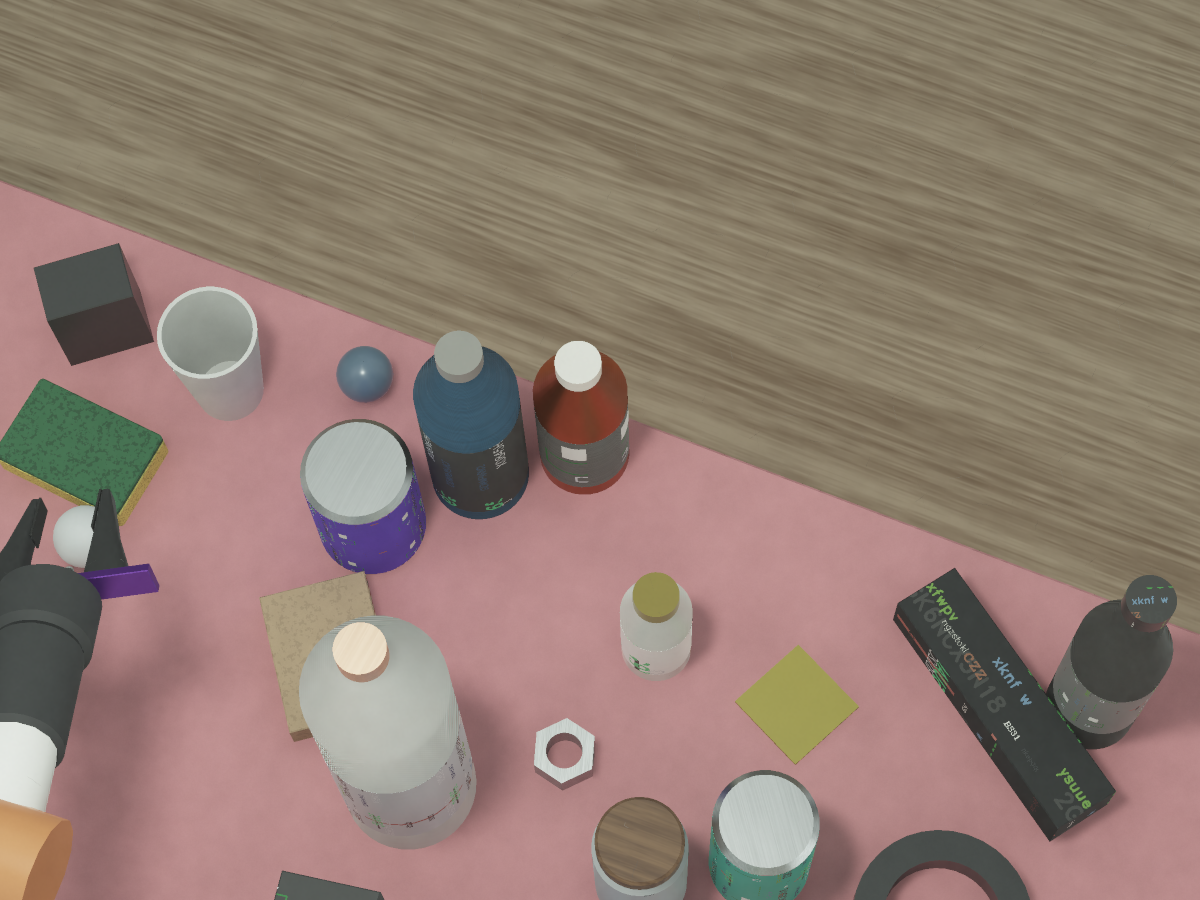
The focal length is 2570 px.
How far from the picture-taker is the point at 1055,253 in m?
2.767

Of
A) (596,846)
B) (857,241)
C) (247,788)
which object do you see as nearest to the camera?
(596,846)

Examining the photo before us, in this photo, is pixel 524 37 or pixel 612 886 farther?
pixel 524 37

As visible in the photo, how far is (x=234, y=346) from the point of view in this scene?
1798 mm

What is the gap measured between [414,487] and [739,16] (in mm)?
1329

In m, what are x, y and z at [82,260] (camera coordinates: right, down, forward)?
(-0.356, -0.130, 1.765)

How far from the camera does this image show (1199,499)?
2662 millimetres

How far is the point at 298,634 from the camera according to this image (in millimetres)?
1721

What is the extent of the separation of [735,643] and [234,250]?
1211 mm

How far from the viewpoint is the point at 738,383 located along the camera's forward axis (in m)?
2.720

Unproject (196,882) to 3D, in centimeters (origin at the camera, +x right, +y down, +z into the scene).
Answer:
(-26.5, 28.4, 168.6)

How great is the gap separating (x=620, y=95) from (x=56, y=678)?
159.9 cm

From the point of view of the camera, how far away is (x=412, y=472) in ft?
5.493

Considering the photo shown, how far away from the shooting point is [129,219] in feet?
9.207

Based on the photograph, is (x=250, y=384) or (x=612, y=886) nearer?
(x=612, y=886)

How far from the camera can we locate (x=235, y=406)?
177.7 cm

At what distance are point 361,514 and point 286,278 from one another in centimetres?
115.4
